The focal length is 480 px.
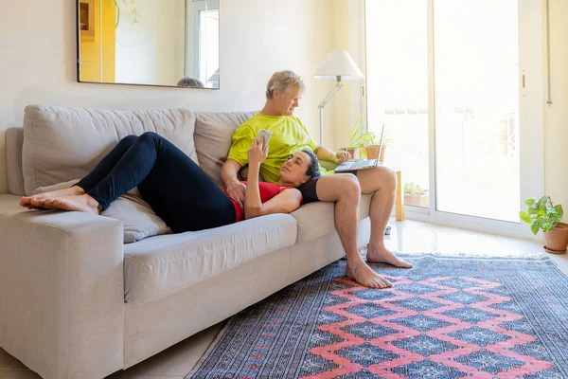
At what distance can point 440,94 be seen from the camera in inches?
159

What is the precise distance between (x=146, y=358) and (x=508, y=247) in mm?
2502

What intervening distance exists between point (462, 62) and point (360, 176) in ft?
5.90

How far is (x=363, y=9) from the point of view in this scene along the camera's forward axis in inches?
176

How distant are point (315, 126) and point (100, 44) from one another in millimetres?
2307

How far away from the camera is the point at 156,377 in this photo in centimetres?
157

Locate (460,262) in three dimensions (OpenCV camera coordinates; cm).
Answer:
(103, 43, 279)

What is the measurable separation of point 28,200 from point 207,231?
60 centimetres

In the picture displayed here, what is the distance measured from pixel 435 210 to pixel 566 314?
6.99 feet

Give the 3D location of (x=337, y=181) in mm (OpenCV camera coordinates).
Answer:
(270, -41, 2412)

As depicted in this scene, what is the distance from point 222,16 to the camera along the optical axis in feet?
10.7

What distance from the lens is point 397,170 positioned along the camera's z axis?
437 centimetres

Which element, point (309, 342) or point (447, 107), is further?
point (447, 107)

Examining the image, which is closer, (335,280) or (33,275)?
(33,275)

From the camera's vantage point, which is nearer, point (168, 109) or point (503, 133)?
point (168, 109)

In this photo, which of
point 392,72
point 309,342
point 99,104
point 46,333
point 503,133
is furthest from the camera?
point 392,72

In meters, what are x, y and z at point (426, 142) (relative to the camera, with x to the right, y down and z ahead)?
(1.25, -0.41, 4.19)

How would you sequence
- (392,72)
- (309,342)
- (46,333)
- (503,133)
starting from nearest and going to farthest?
1. (46,333)
2. (309,342)
3. (503,133)
4. (392,72)

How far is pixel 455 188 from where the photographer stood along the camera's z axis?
4000mm

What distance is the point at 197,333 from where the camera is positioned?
6.24 feet

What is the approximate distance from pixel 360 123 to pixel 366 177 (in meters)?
1.97

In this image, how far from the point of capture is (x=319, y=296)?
2.29m

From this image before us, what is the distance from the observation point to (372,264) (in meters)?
2.78
